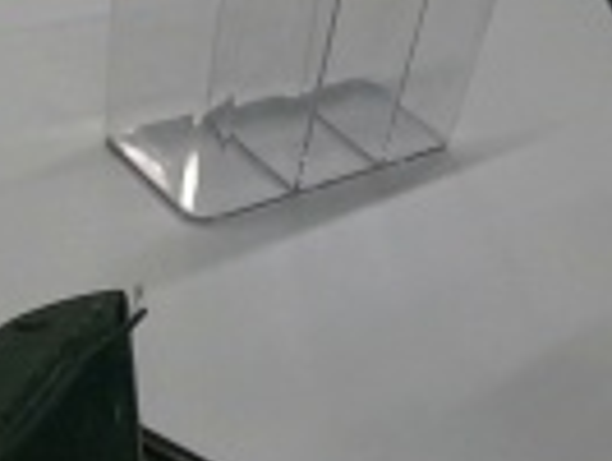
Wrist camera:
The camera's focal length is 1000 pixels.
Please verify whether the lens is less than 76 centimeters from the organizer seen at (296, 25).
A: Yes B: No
A: Yes
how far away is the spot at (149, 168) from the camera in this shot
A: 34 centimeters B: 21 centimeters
A: 34 centimeters
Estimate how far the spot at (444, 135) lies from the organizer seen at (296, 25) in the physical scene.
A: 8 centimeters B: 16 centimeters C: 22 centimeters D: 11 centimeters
D: 11 centimeters
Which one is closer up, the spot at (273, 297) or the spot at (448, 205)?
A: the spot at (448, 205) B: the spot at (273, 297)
B: the spot at (273, 297)
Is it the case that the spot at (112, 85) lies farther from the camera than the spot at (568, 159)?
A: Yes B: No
B: No
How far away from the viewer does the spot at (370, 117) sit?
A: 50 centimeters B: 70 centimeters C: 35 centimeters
C: 35 centimeters
